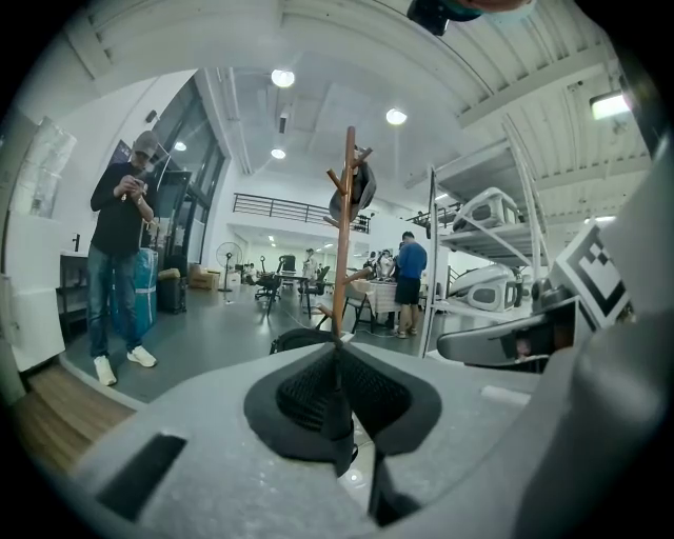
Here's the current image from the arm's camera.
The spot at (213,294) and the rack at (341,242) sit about 14 feet from each other.
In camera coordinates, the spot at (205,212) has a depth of 13 feet.
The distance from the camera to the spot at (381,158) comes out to 17 feet.
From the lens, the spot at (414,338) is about 7 feet away.
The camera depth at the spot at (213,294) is 11 feet.
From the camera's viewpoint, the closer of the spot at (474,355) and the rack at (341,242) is the spot at (474,355).
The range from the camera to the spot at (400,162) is 17 feet.
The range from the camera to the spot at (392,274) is 10 feet.
